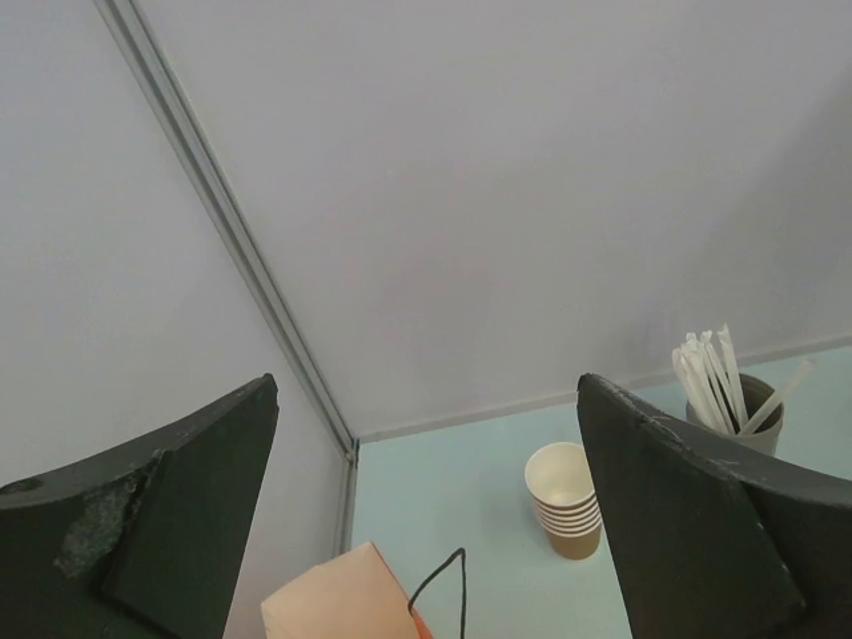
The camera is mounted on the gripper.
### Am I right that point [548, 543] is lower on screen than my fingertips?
Yes

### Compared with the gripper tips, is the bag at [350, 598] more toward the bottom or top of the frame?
Bottom

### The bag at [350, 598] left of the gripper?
Yes

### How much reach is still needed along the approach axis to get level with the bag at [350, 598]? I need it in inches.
1.3 in

